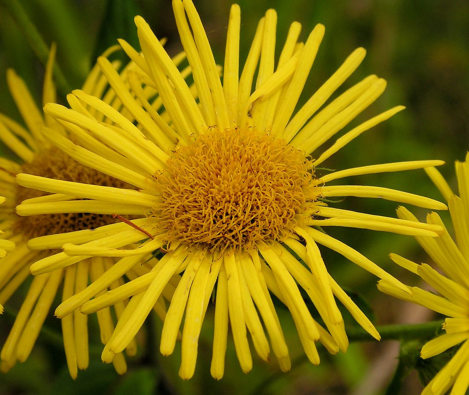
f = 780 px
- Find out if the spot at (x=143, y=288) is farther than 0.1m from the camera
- No.
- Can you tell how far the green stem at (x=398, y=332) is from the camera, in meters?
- 0.068m.
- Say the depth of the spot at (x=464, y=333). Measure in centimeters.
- 6.3cm.
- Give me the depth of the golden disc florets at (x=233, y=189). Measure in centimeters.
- 6.6cm.
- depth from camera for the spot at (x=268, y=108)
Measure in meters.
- 0.070m.
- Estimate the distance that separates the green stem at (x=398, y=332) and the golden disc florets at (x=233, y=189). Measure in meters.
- 0.019m.
